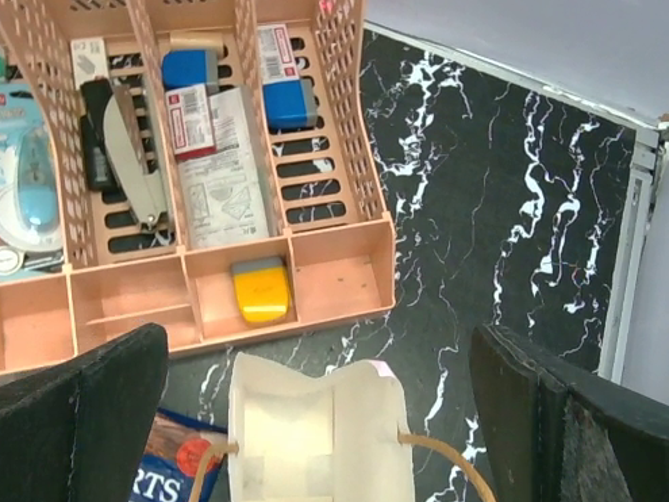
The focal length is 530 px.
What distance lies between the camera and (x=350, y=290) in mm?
490

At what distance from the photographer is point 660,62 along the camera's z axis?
548mm

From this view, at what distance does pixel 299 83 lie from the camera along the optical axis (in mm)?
524

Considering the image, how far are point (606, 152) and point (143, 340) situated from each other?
580 mm

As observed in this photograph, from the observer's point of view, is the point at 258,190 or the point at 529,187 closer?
the point at 258,190

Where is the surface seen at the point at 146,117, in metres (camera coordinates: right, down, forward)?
(-0.174, -0.123, 0.500)

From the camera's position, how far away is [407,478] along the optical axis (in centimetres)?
26.1

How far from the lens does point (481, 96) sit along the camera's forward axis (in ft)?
1.901

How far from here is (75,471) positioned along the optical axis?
0.309ft

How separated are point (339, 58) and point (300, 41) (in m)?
0.098

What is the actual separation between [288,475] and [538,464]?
37.0 centimetres

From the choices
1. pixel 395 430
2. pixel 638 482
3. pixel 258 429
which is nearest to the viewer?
pixel 638 482

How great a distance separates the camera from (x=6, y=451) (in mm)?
74

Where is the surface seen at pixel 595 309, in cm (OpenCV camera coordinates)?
(25.9, 5.8, 51.8)

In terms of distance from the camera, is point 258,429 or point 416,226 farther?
point 416,226

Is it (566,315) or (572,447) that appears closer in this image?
(572,447)

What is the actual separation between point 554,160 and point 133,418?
0.544 metres

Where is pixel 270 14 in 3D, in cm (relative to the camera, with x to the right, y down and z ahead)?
(-6.4, -23.8, 54.4)

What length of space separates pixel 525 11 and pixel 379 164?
0.217m

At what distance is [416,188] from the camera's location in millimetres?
534

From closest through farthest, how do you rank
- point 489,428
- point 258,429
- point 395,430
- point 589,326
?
point 489,428
point 395,430
point 258,429
point 589,326

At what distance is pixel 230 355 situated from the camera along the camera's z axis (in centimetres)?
46.1

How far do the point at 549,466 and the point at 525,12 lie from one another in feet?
1.817
